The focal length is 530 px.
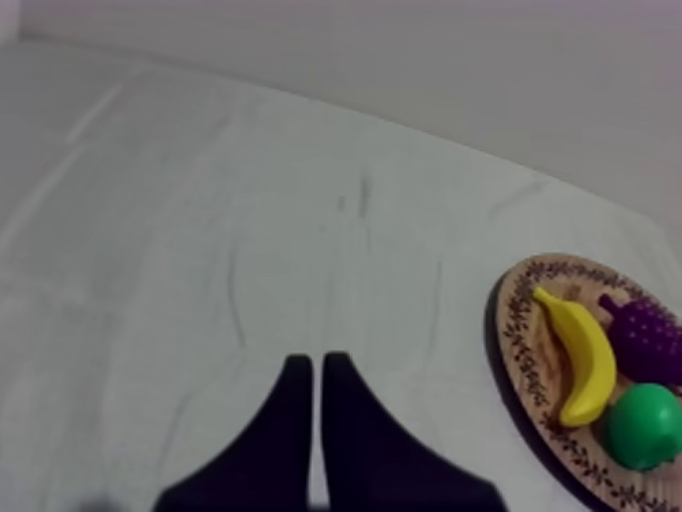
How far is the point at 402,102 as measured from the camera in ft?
2.19

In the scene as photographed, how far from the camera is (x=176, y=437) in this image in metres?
0.28

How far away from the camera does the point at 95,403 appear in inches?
11.13

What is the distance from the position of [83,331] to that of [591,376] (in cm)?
37.4

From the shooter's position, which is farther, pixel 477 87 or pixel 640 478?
pixel 477 87

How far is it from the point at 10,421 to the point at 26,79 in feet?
1.45

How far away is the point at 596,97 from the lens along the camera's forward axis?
63.8 cm

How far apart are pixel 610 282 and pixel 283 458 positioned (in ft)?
1.82

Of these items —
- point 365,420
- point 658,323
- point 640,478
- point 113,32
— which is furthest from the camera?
point 113,32

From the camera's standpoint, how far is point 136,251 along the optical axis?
1.254ft

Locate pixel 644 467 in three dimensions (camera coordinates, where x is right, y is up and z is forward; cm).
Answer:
(23.8, -16.3, 33.6)

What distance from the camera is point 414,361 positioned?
0.38m

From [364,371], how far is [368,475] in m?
0.30

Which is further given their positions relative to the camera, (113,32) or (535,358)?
(113,32)

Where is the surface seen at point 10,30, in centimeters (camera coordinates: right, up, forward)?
(-45.0, 31.4, 57.1)

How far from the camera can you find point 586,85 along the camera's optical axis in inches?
24.76

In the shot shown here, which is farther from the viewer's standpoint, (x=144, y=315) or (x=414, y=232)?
(x=414, y=232)

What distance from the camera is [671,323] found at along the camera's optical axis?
1.505ft

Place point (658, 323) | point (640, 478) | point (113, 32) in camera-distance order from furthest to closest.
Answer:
point (113, 32) → point (658, 323) → point (640, 478)

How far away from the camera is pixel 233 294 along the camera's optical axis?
1.245ft

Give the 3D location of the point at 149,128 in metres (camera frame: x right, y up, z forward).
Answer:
(-0.197, 0.132, 0.507)

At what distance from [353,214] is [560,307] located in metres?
0.21
